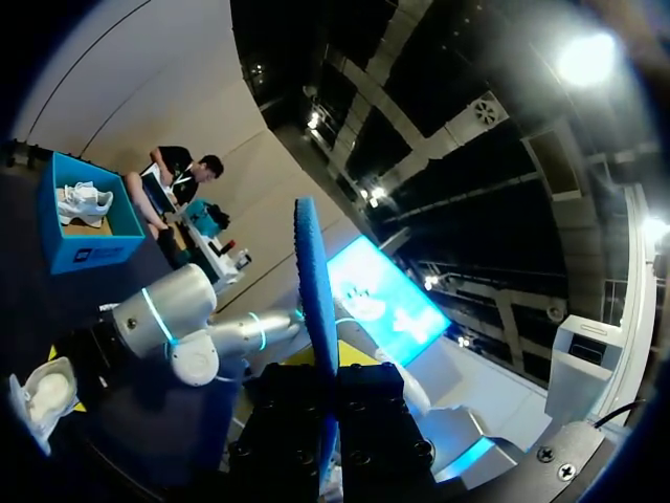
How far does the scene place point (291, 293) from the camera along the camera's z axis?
6.785 ft

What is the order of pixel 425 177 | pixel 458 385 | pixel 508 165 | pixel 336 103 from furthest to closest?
pixel 336 103
pixel 425 177
pixel 508 165
pixel 458 385

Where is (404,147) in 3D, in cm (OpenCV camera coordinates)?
(159.1, -243.7, 432.3)

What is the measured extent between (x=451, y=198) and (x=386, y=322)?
3.976 meters

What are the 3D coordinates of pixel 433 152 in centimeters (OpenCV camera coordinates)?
(204.4, -211.4, 380.4)

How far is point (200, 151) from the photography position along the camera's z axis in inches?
78.27

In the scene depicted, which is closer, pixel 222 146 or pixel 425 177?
pixel 222 146

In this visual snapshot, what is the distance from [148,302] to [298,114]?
7.645 m

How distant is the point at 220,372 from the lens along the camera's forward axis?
69.5cm

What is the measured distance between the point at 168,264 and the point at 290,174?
1.828 meters

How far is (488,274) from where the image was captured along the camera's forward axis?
4.524 m

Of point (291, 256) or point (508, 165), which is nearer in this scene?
point (291, 256)

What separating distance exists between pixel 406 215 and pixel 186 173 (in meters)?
5.469

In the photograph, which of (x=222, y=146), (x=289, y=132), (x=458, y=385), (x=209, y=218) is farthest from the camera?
(x=289, y=132)

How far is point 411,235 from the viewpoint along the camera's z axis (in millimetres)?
6217

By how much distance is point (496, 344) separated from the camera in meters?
5.246

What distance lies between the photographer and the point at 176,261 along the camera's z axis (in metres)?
1.338

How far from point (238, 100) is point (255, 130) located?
1.647ft

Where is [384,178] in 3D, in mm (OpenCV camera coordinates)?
(1376, -2082, 5547)

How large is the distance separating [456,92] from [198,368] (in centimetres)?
431.6

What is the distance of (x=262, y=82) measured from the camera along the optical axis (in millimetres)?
4461

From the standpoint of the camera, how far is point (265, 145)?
2361mm

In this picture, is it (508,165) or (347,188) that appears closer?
(508,165)
